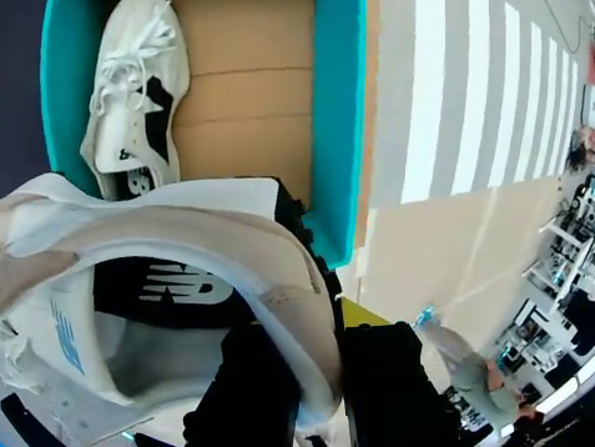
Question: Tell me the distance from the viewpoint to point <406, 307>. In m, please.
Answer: 2.039

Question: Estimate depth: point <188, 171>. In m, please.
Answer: 0.335

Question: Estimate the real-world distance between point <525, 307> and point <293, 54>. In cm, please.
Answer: 610.5

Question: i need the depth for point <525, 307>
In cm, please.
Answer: 368.3

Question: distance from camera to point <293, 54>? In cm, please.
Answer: 28.5

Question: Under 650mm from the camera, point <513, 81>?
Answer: no

